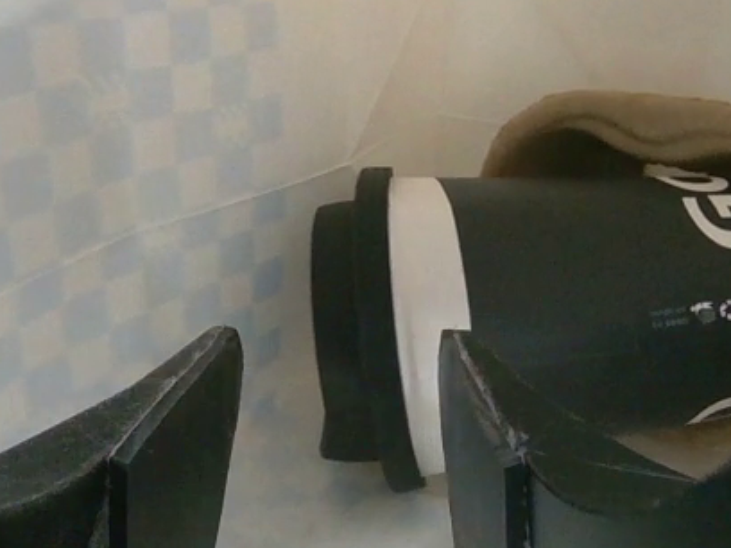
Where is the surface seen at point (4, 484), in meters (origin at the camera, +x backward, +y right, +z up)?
(-0.076, -0.035, -0.020)

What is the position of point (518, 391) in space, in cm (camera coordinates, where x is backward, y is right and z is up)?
(-10.7, 2.1, -1.6)

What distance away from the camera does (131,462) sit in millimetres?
84

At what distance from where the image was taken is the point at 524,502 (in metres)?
0.07

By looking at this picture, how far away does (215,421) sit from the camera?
125 mm

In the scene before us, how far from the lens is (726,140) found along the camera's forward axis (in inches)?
9.00

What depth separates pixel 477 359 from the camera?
0.402 feet

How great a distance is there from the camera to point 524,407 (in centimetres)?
10.2

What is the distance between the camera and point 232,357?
0.14m

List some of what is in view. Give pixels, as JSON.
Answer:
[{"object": "round black lid", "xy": [350, 333]}, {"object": "takeout coffee", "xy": [601, 298]}, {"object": "brown cardboard holder", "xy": [601, 128]}]

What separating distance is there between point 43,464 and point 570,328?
14.9 centimetres

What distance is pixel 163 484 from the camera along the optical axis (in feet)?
0.31
